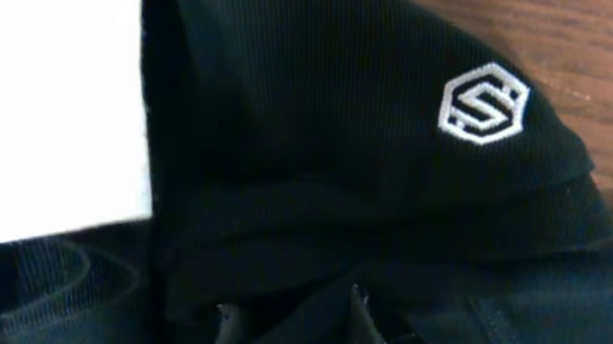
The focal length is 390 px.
Tell me the distance from the viewpoint to the point at <171, 125>. (in meters)
Roughly 0.08 meters.
depth of the point at <308, 217>
(in meters)
Maybe 0.09 meters.
How far away does the point at <373, 294> sit from the point where this was shot? (in meters)
Close to 0.09 meters.
How far away from the viewer does the point at <325, 60> sit? (in meters)
0.08 meters, roughly.
Using depth, how far is the point at <429, 36> from the point at <308, 217>? (in meters)
approx 0.05 meters
What is the depth value of the point at <457, 235>? (in meters)
About 0.09 meters.
Can you tell if the point at <429, 36> is more than 0.04 meters away from the camera?
Yes.
